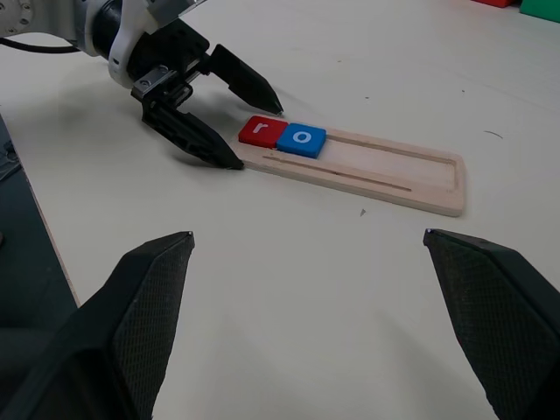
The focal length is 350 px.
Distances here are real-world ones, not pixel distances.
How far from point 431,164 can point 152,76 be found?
203 millimetres

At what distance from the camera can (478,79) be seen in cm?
33.2

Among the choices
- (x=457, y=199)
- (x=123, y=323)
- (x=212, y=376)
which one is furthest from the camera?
(x=457, y=199)

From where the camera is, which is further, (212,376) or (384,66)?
(384,66)

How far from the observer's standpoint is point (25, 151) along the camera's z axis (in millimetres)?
271

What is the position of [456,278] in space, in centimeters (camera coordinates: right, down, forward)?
(4.6, 1.7, 8.7)

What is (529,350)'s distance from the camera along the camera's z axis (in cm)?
6.3

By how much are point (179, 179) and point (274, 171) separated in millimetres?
66

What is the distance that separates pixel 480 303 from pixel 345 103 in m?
0.25

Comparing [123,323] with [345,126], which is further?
[345,126]

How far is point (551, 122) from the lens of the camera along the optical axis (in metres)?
0.27

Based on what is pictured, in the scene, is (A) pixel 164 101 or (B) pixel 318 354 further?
(A) pixel 164 101

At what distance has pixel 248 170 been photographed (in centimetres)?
24.7

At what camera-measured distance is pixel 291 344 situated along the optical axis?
0.16 meters

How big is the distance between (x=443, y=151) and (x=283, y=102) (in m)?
0.14

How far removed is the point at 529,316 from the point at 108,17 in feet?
0.94

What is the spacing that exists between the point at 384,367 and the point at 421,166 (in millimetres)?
146

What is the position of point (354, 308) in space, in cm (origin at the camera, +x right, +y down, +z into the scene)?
(3.9, 4.9, 17.1)

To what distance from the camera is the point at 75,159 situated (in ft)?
0.85

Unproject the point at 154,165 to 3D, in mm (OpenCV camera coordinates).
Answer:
(-88, -32, 250)

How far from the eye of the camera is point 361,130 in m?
0.27

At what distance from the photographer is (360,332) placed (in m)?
0.16

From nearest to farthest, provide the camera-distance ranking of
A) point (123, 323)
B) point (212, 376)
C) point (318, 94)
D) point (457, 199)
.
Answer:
point (123, 323) < point (212, 376) < point (457, 199) < point (318, 94)
